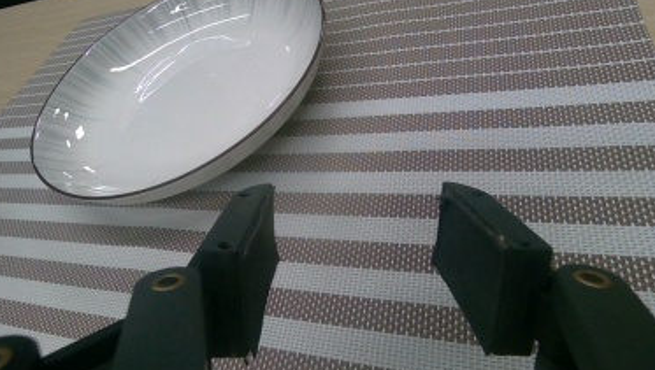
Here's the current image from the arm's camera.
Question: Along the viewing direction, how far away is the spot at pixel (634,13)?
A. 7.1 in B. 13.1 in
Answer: A. 7.1 in

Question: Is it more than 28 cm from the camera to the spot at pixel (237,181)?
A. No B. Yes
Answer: A. No

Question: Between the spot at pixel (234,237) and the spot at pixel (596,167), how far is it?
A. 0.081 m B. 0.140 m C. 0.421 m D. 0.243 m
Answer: B. 0.140 m

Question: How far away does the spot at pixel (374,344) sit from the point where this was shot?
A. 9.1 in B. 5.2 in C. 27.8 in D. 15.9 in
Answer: B. 5.2 in

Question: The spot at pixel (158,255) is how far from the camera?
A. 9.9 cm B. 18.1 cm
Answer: B. 18.1 cm

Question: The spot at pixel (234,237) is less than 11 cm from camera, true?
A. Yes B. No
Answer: A. Yes

